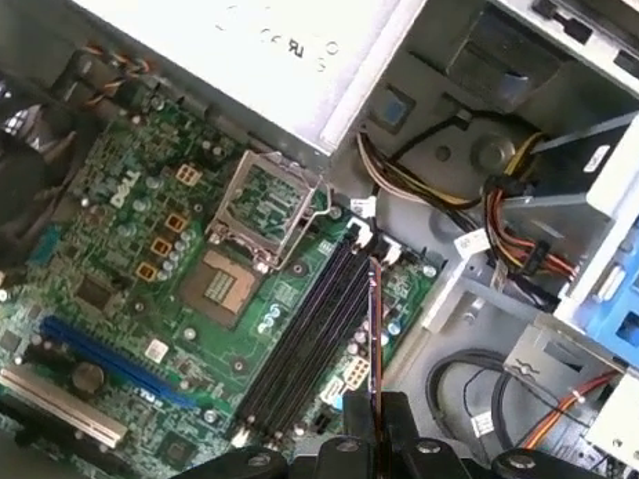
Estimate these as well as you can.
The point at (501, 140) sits 36.1 cm from the camera.
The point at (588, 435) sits 21.0 cm from the camera.
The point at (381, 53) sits 20.8 cm from the camera.
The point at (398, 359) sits 36.8 cm from the camera.
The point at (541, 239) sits 32.7 cm from the camera.
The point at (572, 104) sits 26.0 cm from the camera.
